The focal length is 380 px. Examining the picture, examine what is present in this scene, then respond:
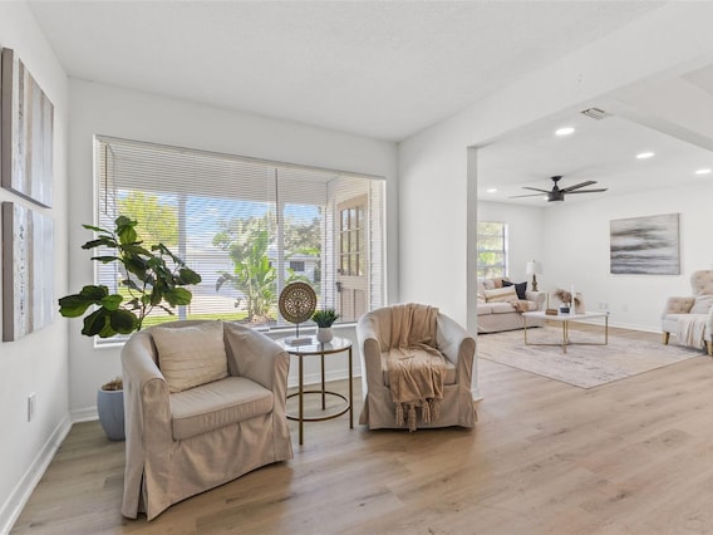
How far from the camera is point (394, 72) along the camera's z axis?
2.64 metres

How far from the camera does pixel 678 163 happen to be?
4.91 meters

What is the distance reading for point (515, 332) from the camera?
21.1 feet

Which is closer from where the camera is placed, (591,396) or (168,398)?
(168,398)

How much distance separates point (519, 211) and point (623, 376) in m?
4.85

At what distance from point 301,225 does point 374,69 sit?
62.9 inches

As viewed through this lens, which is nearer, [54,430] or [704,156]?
[54,430]

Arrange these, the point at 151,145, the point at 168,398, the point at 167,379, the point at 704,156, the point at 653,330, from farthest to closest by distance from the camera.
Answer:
the point at 653,330, the point at 704,156, the point at 151,145, the point at 167,379, the point at 168,398

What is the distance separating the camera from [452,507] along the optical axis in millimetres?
1791

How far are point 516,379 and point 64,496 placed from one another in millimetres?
3621

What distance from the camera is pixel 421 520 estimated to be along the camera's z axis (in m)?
1.70

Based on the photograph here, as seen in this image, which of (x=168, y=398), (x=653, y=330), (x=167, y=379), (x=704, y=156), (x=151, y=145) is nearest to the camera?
(x=168, y=398)

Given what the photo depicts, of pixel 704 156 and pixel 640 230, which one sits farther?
pixel 640 230

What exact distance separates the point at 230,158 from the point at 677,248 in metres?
7.09

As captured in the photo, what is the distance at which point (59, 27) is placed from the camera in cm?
216

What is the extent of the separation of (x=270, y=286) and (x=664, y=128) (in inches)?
134

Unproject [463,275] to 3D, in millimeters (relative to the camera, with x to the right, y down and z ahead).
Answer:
(917, 70, 3220)

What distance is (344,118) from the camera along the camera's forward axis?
11.4 feet

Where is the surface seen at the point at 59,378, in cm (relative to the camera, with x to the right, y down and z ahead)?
(-200, 75, 251)

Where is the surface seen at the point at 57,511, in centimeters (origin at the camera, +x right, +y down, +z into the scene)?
(-142, 115, 176)

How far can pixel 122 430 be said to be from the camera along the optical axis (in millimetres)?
2448

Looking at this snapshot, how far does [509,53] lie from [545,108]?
0.46 m

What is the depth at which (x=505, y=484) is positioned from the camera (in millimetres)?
1985
